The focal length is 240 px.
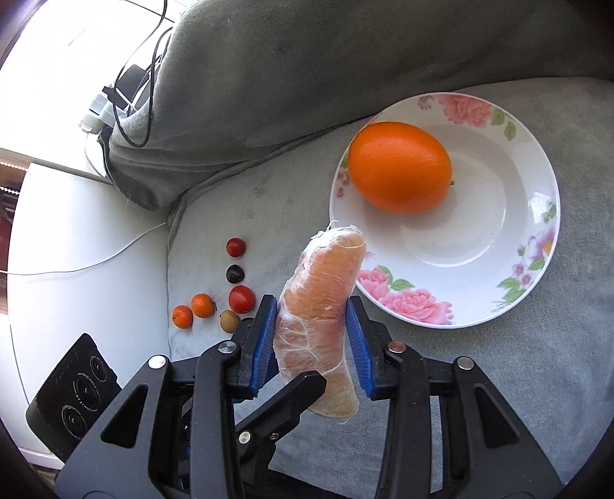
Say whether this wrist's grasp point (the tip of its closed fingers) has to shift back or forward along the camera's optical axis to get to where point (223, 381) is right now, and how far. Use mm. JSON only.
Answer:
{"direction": "back", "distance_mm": 70}

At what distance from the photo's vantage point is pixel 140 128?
0.174m

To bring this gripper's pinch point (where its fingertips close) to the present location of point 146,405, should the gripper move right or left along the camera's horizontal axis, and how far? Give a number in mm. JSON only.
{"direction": "left", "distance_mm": 48}

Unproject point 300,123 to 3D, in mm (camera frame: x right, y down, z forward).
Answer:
(-9, -130, 235)

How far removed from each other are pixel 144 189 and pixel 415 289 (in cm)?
45.6

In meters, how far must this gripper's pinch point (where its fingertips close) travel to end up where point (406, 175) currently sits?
0.097

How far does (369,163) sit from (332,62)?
0.098m

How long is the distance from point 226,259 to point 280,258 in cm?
10.5

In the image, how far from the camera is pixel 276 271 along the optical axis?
0.842ft

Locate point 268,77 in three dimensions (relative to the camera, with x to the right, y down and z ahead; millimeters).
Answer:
(-32, -135, 156)

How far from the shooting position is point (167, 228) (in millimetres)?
461

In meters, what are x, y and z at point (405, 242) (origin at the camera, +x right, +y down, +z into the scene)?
(0.075, -0.001, 0.173)

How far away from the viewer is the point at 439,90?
0.169 m

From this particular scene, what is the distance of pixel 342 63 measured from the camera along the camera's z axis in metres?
0.151

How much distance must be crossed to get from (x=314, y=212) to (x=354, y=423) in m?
0.213

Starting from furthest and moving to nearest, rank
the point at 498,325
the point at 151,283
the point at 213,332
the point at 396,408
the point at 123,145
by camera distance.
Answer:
the point at 151,283, the point at 213,332, the point at 123,145, the point at 498,325, the point at 396,408

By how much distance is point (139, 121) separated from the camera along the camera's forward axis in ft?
0.552

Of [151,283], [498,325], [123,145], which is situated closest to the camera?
[498,325]

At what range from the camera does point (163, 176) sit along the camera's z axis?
339 millimetres

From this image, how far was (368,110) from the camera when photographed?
209 millimetres

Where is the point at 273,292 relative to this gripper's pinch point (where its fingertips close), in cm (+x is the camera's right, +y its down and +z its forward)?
(-3.9, 1.8, 12.6)

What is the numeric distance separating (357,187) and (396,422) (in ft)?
0.485

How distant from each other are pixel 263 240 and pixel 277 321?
17.1cm

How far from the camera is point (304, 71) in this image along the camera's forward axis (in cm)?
15.6

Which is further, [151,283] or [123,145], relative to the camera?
[151,283]

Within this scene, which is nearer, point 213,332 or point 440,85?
point 440,85
